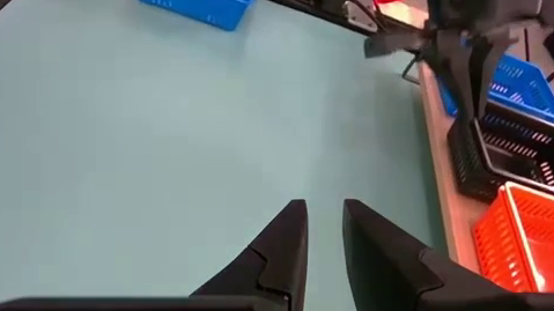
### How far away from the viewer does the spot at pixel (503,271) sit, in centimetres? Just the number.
30.4

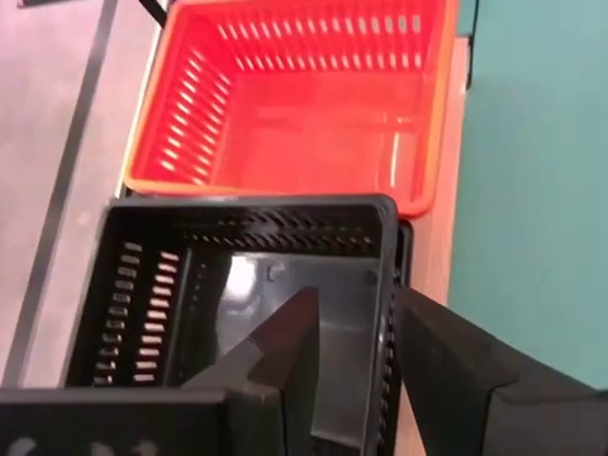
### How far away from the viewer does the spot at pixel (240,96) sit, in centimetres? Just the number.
27.0

